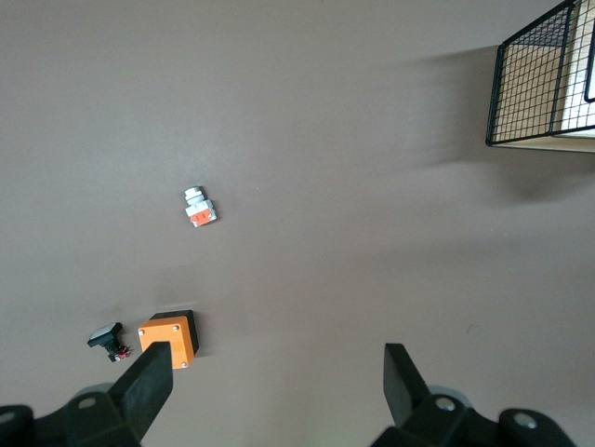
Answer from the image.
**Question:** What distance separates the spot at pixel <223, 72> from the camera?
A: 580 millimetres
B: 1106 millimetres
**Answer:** A

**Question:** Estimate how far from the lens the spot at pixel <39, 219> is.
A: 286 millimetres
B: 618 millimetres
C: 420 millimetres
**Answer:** B

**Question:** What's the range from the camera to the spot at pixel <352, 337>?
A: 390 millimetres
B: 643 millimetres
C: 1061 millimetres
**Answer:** B

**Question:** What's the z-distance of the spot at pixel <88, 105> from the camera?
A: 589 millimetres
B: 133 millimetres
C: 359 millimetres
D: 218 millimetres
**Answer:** A

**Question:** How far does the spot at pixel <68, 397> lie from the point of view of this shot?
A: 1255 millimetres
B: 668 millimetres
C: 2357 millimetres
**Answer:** B

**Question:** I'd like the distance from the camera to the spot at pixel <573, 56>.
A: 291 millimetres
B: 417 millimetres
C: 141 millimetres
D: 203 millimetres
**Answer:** B

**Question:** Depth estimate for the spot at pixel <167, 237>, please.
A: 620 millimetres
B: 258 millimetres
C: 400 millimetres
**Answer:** A

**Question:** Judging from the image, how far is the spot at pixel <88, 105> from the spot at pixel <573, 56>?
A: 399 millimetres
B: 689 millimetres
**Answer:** B

